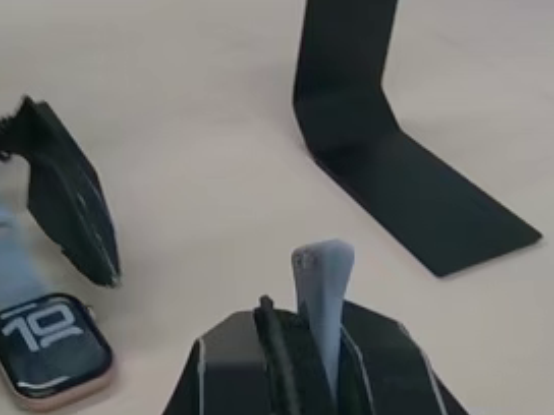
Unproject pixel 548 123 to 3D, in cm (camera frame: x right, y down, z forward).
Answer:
(13.7, -4.3, 42.1)

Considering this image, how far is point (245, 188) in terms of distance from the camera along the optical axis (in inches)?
13.57

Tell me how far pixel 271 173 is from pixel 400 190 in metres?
0.056

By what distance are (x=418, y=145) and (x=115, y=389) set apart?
204 millimetres

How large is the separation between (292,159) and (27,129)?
131mm

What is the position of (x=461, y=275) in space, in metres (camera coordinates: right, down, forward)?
(0.070, 0.026, 0.313)

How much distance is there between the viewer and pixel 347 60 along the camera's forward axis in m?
0.364

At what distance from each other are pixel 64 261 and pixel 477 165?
0.648 feet

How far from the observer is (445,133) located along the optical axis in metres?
0.403

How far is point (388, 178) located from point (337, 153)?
27mm

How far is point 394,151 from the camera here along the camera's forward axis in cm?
38.1

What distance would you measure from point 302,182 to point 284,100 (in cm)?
7.3

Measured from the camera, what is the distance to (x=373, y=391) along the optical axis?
0.071m

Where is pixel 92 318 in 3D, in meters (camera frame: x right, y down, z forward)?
(-0.061, 0.037, 0.260)

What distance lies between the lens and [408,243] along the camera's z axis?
32.5 cm

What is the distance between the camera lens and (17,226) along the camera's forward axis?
30.3 centimetres

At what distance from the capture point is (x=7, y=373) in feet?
0.781

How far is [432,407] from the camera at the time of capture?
70mm
